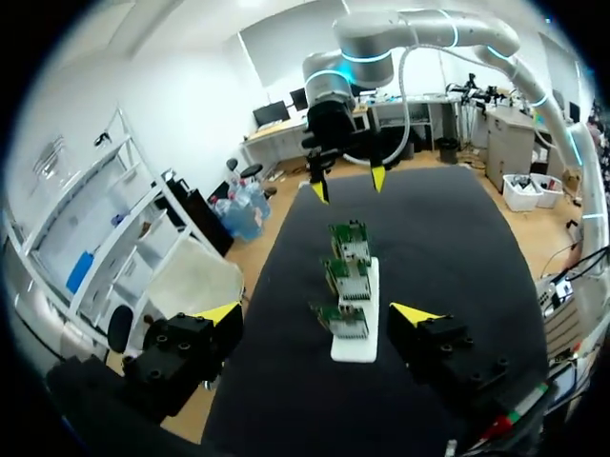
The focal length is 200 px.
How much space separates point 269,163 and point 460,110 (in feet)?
10.037

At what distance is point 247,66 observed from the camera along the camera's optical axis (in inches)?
87.95

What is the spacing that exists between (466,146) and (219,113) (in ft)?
10.898

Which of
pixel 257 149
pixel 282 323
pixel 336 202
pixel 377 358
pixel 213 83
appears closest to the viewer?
pixel 377 358

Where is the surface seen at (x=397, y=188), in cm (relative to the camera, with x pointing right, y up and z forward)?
(27.3, 14.6, 60.4)

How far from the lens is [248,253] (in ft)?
6.036

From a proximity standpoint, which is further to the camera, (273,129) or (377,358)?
(273,129)

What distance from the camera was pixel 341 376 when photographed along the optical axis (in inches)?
10.91

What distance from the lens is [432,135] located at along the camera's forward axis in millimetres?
2057

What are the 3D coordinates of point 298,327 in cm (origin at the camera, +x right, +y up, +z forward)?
(-3.1, -19.3, 37.4)

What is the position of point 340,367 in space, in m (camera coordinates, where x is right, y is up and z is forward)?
(0.046, -0.236, 0.290)

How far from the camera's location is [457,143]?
1.801 metres

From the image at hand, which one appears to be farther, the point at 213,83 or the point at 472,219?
the point at 213,83

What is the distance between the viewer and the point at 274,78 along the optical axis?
2.382m

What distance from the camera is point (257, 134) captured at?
257.5 cm

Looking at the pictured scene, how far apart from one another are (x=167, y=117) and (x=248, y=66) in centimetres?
168.7

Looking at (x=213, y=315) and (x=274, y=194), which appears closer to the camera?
(x=213, y=315)

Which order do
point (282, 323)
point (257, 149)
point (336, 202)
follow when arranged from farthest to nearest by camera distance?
point (257, 149) → point (336, 202) → point (282, 323)

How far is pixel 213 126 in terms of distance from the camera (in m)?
2.090

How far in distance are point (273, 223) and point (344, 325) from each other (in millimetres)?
1900

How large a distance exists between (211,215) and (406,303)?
1883mm

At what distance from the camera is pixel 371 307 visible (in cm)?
35.0

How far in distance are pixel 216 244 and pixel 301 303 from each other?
1713 millimetres
